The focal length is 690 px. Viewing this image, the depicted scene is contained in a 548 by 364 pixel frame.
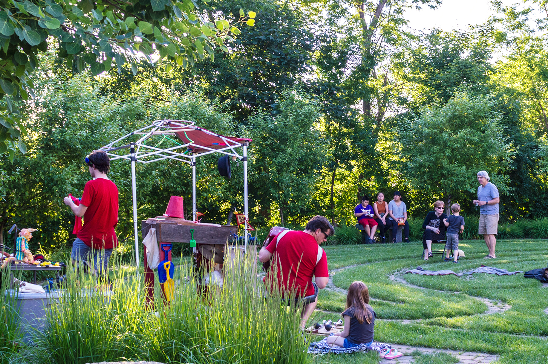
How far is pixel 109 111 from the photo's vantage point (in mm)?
16624

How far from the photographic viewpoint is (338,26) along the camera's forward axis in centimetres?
2741

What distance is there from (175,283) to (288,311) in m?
1.22

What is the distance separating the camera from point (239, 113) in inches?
985

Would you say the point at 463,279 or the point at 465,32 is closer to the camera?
the point at 463,279

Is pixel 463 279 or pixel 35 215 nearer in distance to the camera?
pixel 463 279

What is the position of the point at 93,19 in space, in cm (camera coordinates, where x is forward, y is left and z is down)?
(459, 119, -108)

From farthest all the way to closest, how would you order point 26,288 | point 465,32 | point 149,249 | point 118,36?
point 465,32
point 149,249
point 26,288
point 118,36

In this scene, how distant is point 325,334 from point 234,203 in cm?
1382

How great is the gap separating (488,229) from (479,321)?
731cm

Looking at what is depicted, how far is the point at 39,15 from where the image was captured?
3505 mm

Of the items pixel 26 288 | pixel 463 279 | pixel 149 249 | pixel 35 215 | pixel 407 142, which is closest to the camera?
pixel 26 288

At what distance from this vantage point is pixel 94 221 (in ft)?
26.2

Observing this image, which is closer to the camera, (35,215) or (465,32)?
(35,215)

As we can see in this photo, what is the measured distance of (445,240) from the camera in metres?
17.6

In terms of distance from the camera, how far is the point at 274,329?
408 centimetres

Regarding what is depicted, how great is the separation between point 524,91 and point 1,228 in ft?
82.1

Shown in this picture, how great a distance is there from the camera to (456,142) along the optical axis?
2208 cm

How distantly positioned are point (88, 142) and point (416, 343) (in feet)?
34.9

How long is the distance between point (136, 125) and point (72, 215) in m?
3.02

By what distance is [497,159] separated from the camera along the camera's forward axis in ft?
74.4

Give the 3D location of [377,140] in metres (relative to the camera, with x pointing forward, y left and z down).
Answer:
(26.27, -3.99, -1.60)

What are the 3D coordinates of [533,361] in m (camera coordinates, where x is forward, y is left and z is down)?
(6.21, -2.37, 1.64)
